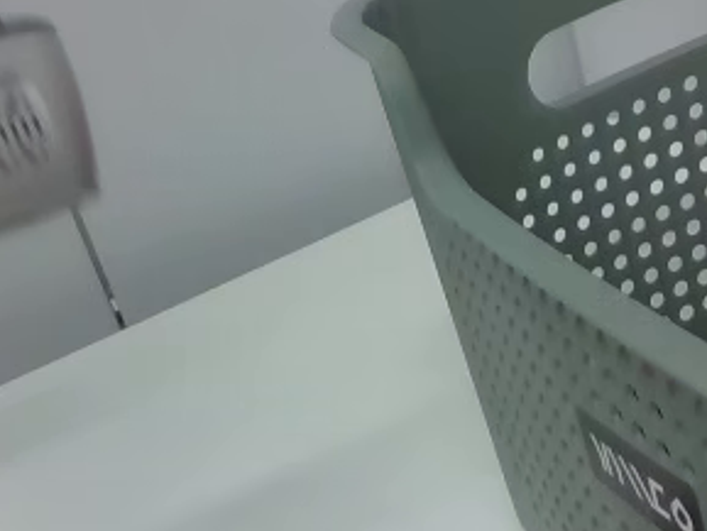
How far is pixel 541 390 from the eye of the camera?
0.40 meters

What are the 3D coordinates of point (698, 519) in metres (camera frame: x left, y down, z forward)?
(-0.076, 0.056, 0.327)

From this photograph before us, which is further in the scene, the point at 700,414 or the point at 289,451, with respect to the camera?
the point at 289,451

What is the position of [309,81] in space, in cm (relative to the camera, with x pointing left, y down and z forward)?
(2.5, -10.3, 83.9)

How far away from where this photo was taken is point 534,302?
37.4cm

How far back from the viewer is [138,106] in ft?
2.68

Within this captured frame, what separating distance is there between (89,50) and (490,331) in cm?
43.4

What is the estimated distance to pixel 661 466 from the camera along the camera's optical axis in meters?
0.33

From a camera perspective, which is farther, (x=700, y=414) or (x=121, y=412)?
(x=121, y=412)

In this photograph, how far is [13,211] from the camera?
34.3 cm

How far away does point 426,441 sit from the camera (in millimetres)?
587

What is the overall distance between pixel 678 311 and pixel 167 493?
0.22 meters

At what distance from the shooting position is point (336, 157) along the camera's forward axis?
0.86m

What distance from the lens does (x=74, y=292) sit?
2.768 ft

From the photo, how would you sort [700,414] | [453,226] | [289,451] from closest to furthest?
[700,414] → [453,226] → [289,451]

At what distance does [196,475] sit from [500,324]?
0.786 ft

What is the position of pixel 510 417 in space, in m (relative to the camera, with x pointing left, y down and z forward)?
(-0.047, 0.046, 0.446)

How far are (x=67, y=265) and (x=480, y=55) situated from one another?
16.14 inches

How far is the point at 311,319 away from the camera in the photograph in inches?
28.17

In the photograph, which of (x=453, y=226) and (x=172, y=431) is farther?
(x=172, y=431)

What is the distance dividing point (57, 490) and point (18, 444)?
0.06 m

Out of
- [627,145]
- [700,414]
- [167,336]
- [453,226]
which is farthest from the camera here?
[167,336]

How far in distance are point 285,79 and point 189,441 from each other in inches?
10.45
